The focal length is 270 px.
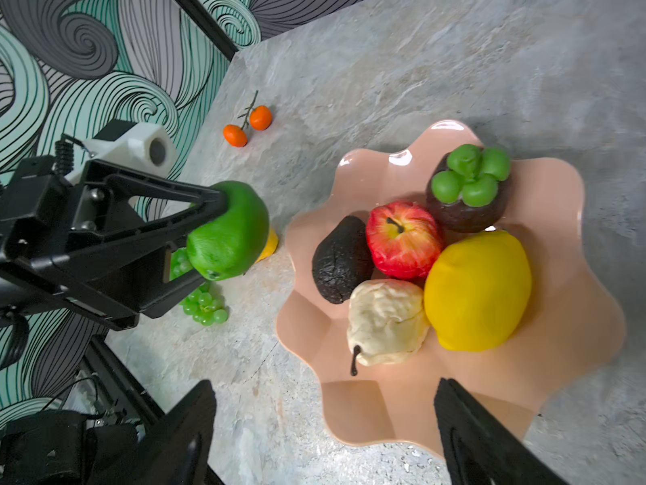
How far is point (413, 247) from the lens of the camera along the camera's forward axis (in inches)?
8.36

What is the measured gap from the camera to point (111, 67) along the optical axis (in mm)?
555

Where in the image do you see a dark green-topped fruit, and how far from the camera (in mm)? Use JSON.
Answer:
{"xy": [469, 189], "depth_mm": 182}

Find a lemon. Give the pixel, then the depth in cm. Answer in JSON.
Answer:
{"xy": [475, 289], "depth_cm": 17.7}

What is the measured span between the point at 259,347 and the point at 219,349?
7.7cm

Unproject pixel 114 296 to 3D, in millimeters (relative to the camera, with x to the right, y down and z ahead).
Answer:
(-124, 30, 163)

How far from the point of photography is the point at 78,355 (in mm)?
588

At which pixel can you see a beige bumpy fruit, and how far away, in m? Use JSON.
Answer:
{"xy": [387, 323], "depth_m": 0.199}

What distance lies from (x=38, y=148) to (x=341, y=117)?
1.812 ft

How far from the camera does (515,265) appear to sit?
17.8cm

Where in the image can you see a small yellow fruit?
(270, 247)

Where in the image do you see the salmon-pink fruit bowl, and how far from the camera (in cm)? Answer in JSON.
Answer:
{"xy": [554, 378], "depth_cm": 15.9}

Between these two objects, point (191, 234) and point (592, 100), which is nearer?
point (191, 234)

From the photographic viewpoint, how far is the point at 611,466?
172mm

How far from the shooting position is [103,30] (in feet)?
1.764

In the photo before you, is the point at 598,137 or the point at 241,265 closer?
the point at 241,265

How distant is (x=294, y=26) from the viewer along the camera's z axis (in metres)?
0.592

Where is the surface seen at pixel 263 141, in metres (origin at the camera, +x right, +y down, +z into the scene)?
(-0.109, -0.174, 0.499)

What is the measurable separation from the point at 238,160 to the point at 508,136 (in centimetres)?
43.1

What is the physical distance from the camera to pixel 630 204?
20.5 cm

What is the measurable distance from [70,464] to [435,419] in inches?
15.44

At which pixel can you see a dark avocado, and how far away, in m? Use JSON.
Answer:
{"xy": [340, 260], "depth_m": 0.240}

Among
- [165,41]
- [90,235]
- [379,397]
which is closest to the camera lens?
[90,235]
